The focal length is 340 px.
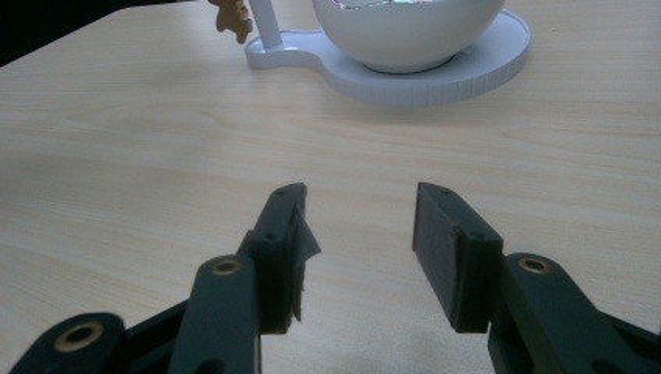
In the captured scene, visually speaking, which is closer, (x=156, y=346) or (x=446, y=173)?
(x=156, y=346)

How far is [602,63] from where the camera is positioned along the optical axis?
242mm

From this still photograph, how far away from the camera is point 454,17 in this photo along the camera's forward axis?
0.665 feet

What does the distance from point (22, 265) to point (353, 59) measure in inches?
10.67

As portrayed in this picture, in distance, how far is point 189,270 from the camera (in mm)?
183

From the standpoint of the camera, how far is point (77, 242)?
8.43 inches

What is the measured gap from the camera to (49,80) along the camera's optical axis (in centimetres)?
43.7

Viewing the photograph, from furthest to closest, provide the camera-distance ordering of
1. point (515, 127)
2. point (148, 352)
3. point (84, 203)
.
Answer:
point (84, 203), point (515, 127), point (148, 352)

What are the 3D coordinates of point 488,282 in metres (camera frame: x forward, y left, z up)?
(0.074, -0.035, -0.021)

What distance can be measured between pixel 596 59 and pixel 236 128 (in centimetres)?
27.5

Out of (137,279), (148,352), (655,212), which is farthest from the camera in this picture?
(137,279)

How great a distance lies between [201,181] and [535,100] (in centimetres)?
23.3

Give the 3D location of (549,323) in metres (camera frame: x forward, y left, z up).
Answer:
(0.054, -0.035, -0.022)

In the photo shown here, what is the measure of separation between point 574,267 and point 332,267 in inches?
4.19

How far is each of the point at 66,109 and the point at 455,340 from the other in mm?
429

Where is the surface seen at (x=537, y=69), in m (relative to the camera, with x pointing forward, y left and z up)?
(0.251, -0.155, 0.088)

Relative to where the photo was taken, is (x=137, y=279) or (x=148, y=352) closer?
(x=148, y=352)

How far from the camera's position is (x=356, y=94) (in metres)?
0.27

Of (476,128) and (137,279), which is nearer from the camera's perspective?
(137,279)

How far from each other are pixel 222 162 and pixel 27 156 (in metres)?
0.21

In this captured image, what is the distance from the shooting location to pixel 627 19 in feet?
0.91

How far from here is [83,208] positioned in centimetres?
23.7

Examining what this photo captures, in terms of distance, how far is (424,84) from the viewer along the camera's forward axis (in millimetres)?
238
